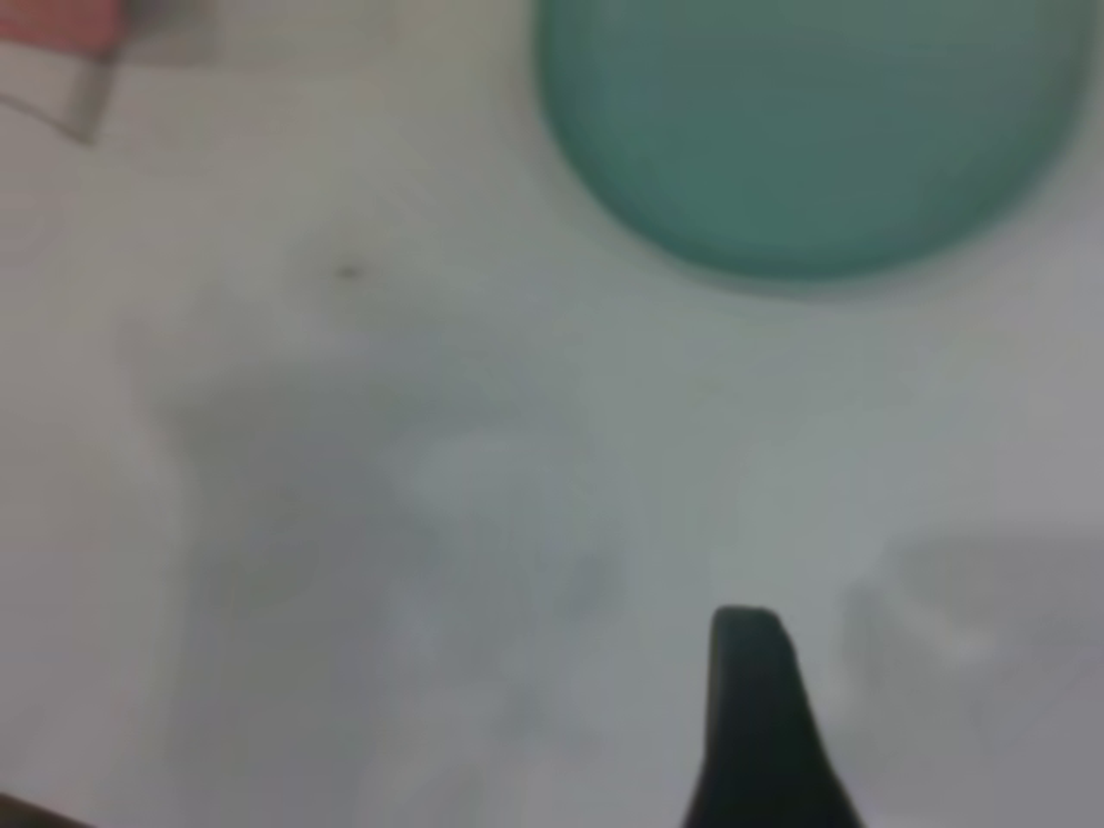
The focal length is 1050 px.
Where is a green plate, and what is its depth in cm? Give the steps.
Location: (806, 138)
Edges: (559, 138), (1061, 138)
Size in the image = 1061 - 559 = 502 px
True size ~ 17.6 cm
Depth = focal length * true size / size in the image = 1050 * 17.6 / 502 = 36.8 cm
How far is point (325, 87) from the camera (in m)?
0.446
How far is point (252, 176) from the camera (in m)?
0.449
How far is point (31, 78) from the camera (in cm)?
48.7
